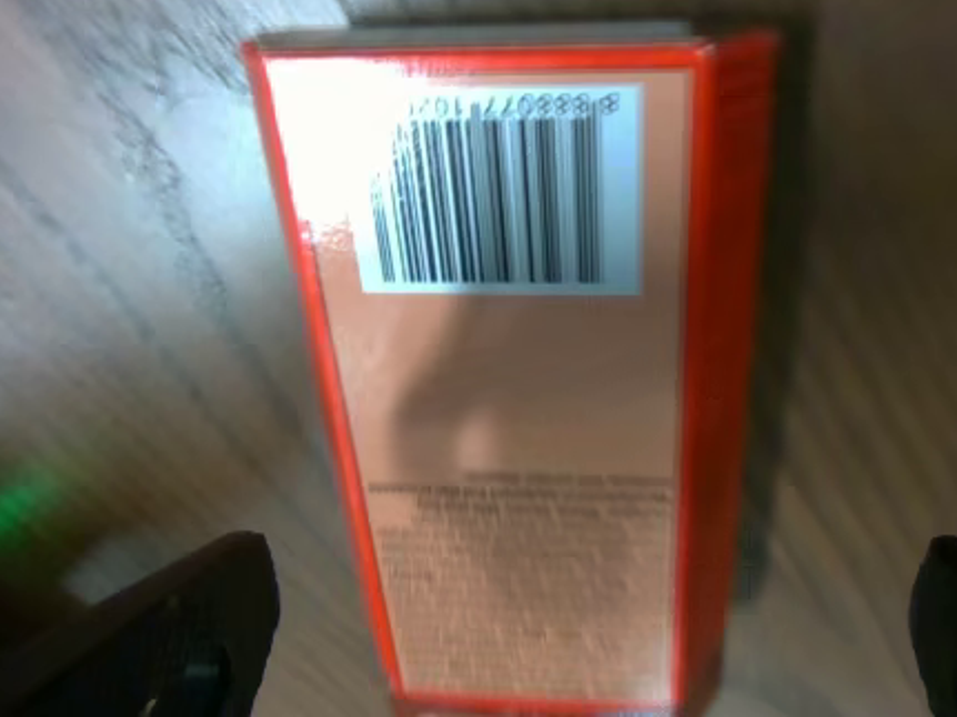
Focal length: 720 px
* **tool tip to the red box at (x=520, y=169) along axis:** 2.2 cm
